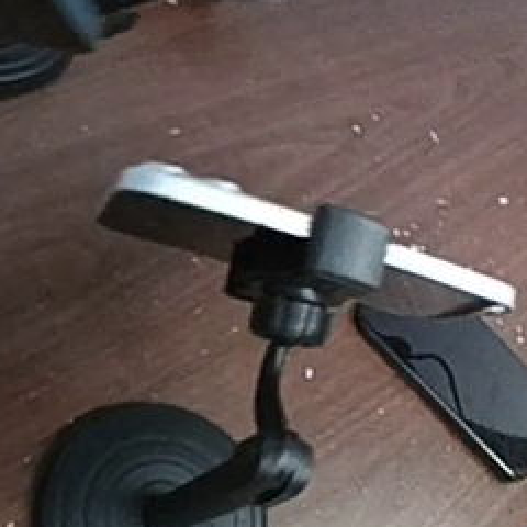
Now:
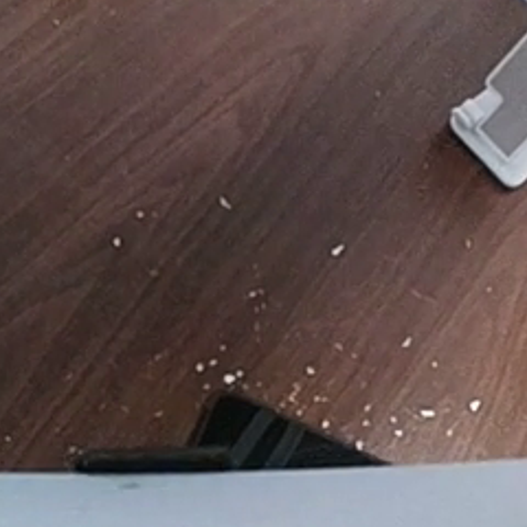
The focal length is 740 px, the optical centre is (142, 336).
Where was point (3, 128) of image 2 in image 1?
[289, 22]
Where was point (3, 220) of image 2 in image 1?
[279, 81]
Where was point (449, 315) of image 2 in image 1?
out of view
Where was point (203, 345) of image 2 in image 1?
[401, 219]
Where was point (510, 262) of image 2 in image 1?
out of view
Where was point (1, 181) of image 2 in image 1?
[282, 55]
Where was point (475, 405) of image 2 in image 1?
out of view
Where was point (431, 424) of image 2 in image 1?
out of view
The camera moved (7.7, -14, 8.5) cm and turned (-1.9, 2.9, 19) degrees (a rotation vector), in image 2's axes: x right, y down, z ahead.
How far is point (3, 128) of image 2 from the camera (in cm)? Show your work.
In image 1: (289, 22)
Lens distortion: too large to triangulate
Depth ≈ 39.7 cm
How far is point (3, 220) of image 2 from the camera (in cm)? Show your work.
In image 1: (279, 81)
Lens distortion: too large to triangulate
Depth ≈ 37.5 cm
